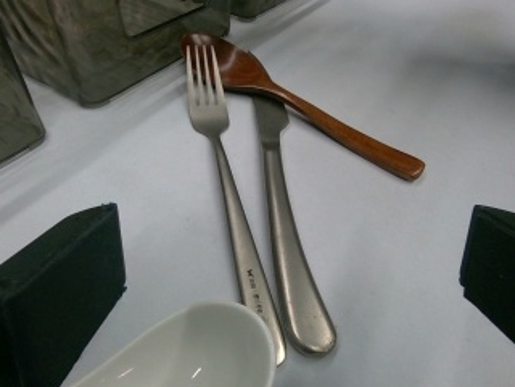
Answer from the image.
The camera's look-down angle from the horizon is 48 deg.
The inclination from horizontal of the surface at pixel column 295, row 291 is 2 deg.
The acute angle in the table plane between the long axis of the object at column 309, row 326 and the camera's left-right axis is 85 deg.
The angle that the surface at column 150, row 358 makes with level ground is 57 deg.
